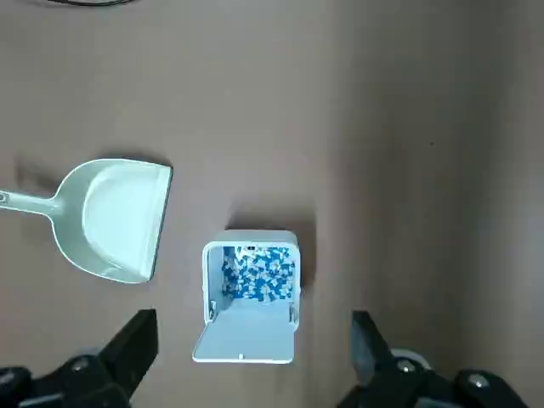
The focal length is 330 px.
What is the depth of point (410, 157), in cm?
58.7
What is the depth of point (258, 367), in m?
0.653
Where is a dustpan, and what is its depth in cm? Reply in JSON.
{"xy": [104, 212], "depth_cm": 63.0}
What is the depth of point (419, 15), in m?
0.553
